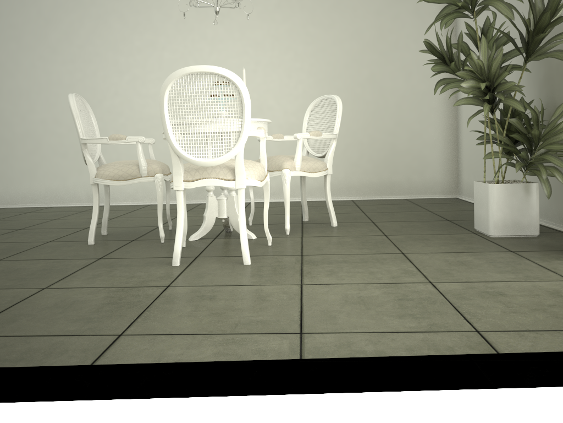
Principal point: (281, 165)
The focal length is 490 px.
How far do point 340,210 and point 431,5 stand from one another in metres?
2.70

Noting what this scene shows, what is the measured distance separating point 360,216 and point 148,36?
11.0 ft

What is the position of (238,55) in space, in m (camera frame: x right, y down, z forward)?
(-0.51, -1.30, 5.77)

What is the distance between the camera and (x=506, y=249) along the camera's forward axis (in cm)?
284

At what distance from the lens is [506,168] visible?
3.46m

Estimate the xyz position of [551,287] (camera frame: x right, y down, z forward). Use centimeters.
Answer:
(115, 52, 207)

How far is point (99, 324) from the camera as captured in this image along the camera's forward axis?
1.77 metres

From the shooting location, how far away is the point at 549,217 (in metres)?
3.60

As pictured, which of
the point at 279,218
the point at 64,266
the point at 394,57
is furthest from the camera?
the point at 394,57

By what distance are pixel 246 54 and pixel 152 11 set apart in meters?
1.23

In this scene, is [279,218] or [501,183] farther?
[279,218]

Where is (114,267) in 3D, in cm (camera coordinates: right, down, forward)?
(-92, 56, 265)

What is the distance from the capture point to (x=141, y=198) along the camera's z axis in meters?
5.88

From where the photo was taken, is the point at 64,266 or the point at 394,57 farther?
the point at 394,57

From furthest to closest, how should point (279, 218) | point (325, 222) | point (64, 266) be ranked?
point (279, 218) > point (325, 222) > point (64, 266)

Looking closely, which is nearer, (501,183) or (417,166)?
(501,183)

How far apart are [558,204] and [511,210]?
537mm

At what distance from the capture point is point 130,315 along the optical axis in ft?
6.08

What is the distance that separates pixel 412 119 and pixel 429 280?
3731mm

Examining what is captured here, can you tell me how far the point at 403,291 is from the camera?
207 centimetres

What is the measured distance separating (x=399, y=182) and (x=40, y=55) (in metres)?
4.58

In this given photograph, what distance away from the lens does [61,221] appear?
4.54m

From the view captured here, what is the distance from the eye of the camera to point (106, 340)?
1614 mm
